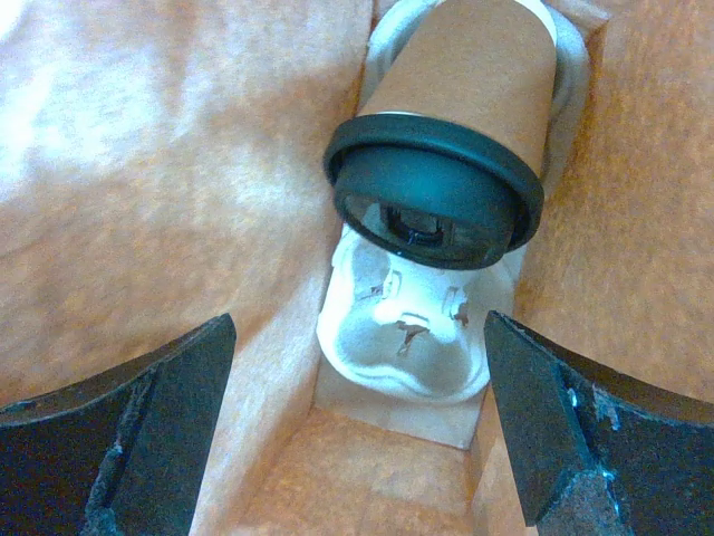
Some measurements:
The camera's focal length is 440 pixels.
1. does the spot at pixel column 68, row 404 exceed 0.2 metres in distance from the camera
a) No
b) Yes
a
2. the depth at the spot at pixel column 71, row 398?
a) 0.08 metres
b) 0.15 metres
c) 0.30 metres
a
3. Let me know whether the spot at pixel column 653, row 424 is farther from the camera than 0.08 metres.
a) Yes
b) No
b
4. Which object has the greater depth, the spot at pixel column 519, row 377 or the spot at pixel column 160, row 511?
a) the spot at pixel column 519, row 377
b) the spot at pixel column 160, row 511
a
